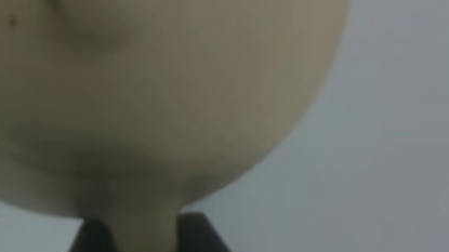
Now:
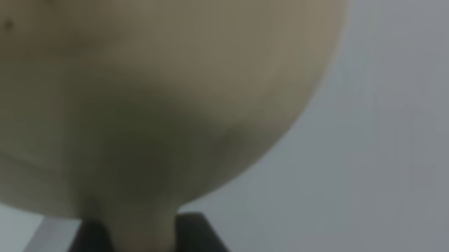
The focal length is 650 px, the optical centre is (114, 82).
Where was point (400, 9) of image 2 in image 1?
out of view
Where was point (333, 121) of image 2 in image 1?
[443, 81]
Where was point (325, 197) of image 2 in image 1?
out of view
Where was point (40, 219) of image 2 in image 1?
hidden
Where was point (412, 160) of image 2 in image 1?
out of view
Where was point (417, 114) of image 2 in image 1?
out of view
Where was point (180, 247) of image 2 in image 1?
on the gripper
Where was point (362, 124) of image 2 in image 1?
out of view
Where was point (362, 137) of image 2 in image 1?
out of view
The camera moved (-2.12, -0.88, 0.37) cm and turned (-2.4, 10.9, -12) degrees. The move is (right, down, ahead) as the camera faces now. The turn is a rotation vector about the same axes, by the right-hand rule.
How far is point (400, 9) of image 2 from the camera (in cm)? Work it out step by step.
Match in image 1: out of view, so can't triangulate
Depth by eye ≈ 34.2 cm
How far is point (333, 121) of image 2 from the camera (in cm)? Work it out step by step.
Match in image 1: (443, 81)
Lens distortion: too large to triangulate
Depth by eye ≈ 36.8 cm
